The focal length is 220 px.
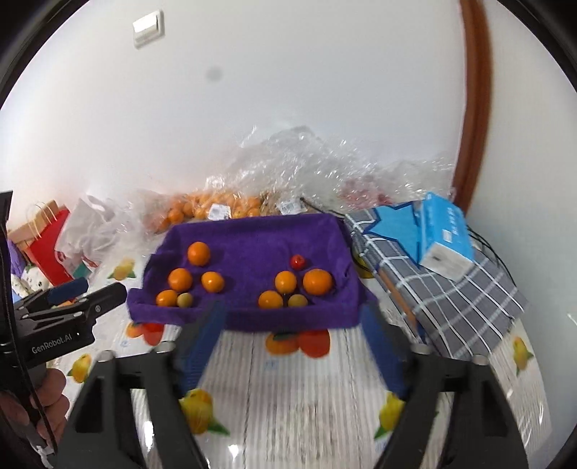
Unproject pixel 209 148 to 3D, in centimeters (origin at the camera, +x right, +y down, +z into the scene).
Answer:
(-20.4, -23.7, 48.0)

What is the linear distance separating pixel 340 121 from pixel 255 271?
1.235ft

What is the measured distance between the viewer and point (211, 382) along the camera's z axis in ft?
0.744

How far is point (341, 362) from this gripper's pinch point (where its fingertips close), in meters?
0.168

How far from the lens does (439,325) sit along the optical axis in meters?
0.215

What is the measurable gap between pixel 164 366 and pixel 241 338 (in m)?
0.229

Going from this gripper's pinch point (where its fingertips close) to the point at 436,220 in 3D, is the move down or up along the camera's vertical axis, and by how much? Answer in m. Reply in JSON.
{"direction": "up", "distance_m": 0.077}

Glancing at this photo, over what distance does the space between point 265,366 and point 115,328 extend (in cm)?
27.4

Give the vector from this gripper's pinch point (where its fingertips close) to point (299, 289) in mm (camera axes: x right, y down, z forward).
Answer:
(9, 29, 198)

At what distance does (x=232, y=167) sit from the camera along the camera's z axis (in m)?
0.497

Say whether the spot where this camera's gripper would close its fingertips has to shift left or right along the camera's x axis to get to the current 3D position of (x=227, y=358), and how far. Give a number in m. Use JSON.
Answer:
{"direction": "left", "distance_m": 0.087}

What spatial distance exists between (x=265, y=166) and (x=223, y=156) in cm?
11.2

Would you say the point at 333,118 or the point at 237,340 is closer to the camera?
the point at 237,340

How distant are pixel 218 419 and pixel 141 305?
198mm

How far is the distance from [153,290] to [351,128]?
1.713 ft

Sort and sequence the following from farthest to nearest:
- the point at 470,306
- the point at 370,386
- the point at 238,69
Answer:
the point at 238,69, the point at 470,306, the point at 370,386

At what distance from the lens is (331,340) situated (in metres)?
0.269

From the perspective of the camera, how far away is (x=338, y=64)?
0.358 metres

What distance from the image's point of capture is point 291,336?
0.278m

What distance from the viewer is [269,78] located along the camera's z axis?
0.383 m

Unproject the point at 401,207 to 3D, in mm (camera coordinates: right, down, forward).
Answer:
(219, -77, 406)

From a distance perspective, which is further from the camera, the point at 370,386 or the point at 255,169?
the point at 255,169

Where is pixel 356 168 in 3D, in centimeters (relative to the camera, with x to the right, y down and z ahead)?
(14.4, -17.4, 46.8)

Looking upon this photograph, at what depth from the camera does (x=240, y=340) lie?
274 mm

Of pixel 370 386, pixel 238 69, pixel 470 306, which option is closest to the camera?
pixel 370 386

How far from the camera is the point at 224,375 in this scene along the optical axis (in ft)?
0.774

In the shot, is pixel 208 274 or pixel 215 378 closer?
pixel 215 378
